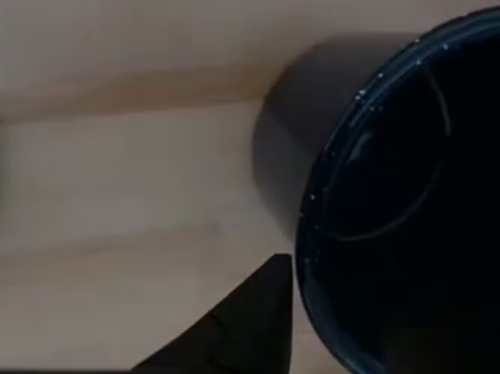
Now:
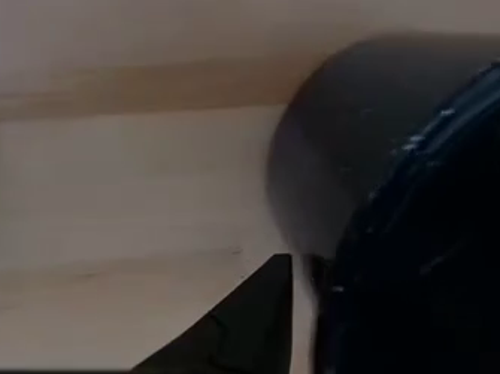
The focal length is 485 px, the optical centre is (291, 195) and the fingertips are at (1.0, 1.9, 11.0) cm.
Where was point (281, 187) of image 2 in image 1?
[262, 168]
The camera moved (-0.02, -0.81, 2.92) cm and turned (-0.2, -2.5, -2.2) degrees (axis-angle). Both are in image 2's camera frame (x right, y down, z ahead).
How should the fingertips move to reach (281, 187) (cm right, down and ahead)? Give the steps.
In image 1: (262, 168)
Lens distortion: small
Without the rotation = (262, 168) rotated by (0.2, 2.5, 2.2) degrees = (284, 166)
Shift in y = 166 − 187 = -21 px
Pixels from centre = 166 − 195 = -29 px
Depth = (focal length × move down − pixels from centre × move ahead) ÷ shift = (485 × (-0.81) − (-29) × 2.92) ÷ (-21) = (-392.85 − (-84.68)) ÷ (-21) = -308.17 ÷ (-21) = 14.7 cm
Right of the camera = (x − centre x) × depth ÷ focal length = (281 − 291) × 14.7 ÷ 485 = -0.3 cm
Down from the camera = (y − centre y) × depth ÷ focal length = (187 − 195) × 14.7 ÷ 485 = -0.2 cm
From the fingertips = (right, down, depth) − fingertips = (-0.3, -0.2, 14.7) − (1.0, 1.9, 11.0) = (-1.3, -2.1, 3.7) cm
Between the fingers? no
